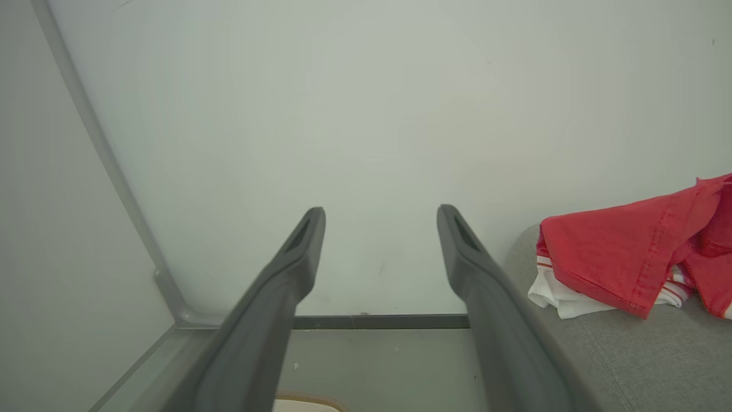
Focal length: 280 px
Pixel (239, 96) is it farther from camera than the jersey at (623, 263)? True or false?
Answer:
True.
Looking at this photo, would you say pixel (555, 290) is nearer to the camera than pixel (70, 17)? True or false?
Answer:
True.
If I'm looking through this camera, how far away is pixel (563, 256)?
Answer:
Roughly 0.315 m from the viewpoint.
